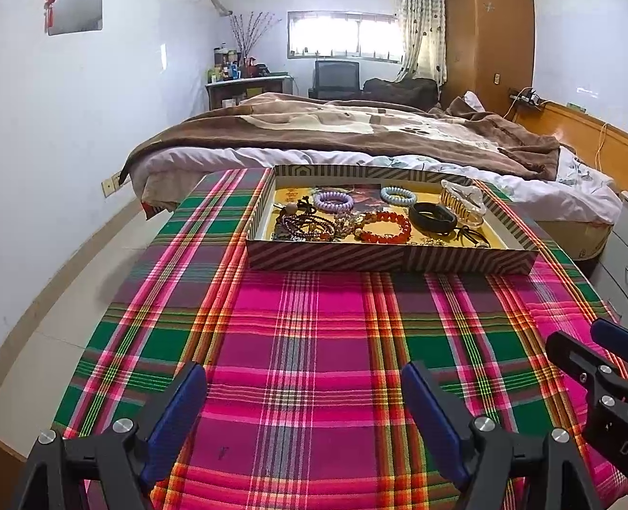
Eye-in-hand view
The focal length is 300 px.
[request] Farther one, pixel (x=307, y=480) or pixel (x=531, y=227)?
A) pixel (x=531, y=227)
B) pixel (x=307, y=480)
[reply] A
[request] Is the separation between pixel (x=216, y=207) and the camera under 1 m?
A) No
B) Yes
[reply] B
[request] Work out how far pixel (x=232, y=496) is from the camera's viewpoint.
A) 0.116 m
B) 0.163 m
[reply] A
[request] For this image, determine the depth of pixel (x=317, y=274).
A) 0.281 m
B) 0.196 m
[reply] A
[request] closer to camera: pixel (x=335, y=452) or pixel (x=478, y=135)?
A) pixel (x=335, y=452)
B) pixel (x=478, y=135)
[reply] A
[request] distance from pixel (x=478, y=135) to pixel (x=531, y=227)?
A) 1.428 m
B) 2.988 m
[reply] A
